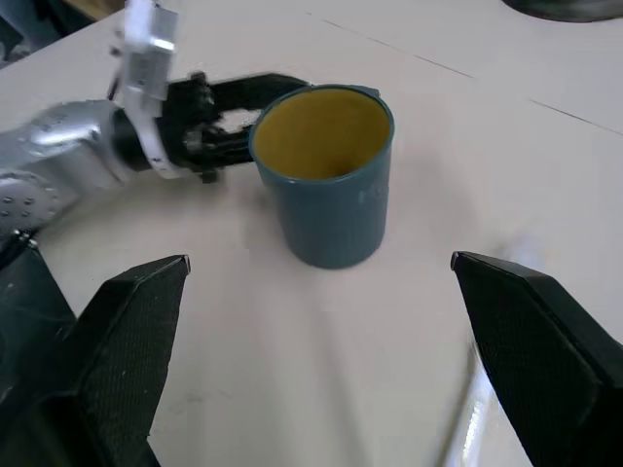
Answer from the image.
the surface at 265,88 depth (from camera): 25.9 cm
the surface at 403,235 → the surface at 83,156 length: 21.9 cm
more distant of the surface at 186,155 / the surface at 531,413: the surface at 186,155
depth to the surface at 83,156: 24.5 cm
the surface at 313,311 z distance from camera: 24.8 cm
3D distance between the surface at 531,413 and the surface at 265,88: 24.0 cm
